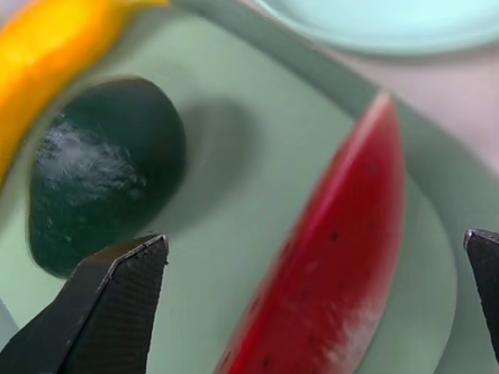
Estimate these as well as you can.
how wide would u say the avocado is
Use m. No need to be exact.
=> roughly 0.07 m
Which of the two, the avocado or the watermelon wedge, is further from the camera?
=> the avocado
